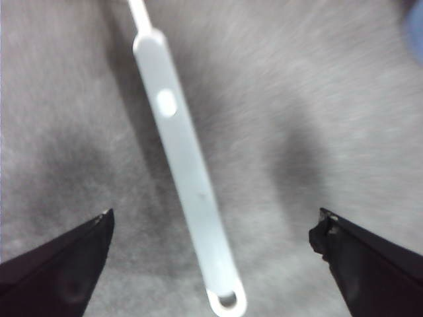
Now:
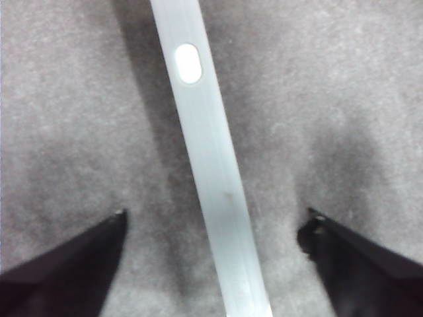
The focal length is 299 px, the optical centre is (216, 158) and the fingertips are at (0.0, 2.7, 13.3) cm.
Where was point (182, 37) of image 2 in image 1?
[161, 84]
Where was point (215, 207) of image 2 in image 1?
[192, 205]
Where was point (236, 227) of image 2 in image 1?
[210, 220]
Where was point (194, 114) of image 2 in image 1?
[173, 138]
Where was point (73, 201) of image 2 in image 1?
[82, 209]
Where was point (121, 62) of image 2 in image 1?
[116, 103]
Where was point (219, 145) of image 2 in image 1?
[192, 160]
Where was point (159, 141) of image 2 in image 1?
[148, 160]
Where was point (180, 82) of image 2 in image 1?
[162, 116]
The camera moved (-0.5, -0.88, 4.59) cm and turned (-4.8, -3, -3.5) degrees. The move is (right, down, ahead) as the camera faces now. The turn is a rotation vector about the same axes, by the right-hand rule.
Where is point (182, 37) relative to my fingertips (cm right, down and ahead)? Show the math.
In image 1: (161, 84)
Lens distortion: small
With the camera's turn undone = (161, 84) rotated by (4.8, 3, 3.5) degrees = (181, 55)
Disparity in y = 55 - 37 = 18 px
Pixels from centre = 55 - 158 = -103 px
Depth = (focal length * move down - pixels from centre * move ahead) / disparity = (299 * (-0.88) - (-103) * 4.59) / 18 = (-263.12 - (-472.77)) / 18 = 209.65 / 18 = 11.6 cm
Right of the camera = (x - centre x) * depth / focal length = (182 - 216) * 11.6 / 299 = -1.3 cm
Down from the camera = (y - centre y) * depth / focal length = (37 - 158) * 11.6 / 299 = -4.7 cm
From the fingertips = (right, down, depth) - fingertips = (-1.3, -4.7, 11.6) - (0.0, 2.7, 13.3) = (-1.3, -7.4, -1.7) cm
Between the fingers? no
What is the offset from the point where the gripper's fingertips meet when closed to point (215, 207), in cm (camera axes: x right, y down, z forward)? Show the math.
In image 1: (192, 205)
Lens distortion: small
With the camera's turn undone = (192, 205) rotated by (4.8, 3, 3.5) degrees = (206, 178)
Disparity in y = 178 - 207 = -29 px
Pixels from centre = 178 - 158 = 20 px
Depth = (focal length * move down - pixels from centre * move ahead) / disparity = (299 * (-0.88) - 20 * 4.59) / (-29) = (-263.12 - 91.8) / (-29) = -354.92 / (-29) = 12.2 cm
Right of the camera = (x - centre x) * depth / focal length = (215 - 216) * 12.2 / 299 = 0.0 cm
Down from the camera = (y - centre y) * depth / focal length = (207 - 158) * 12.2 / 299 = 2.0 cm
From the fingertips = (right, down, depth) - fingertips = (0.0, 2.0, 12.2) - (0.0, 2.7, 13.3) = (0.0, -0.7, -1.1) cm
Between the fingers? maybe
